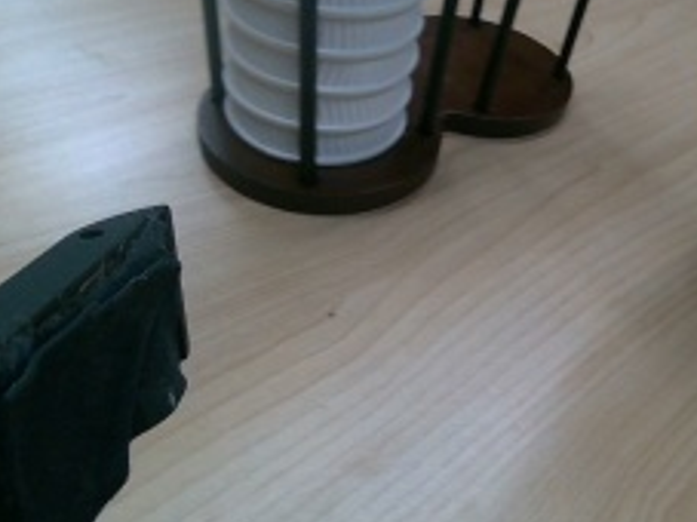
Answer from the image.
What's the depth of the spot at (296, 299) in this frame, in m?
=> Depth: 0.239m.
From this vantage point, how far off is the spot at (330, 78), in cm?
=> 24.3cm from the camera.
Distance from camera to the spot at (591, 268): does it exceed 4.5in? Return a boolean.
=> true
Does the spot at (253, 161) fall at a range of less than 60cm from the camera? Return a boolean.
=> true
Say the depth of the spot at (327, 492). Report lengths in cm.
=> Maybe 19.1cm.
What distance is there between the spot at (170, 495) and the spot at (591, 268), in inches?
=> My estimate is 6.8in.
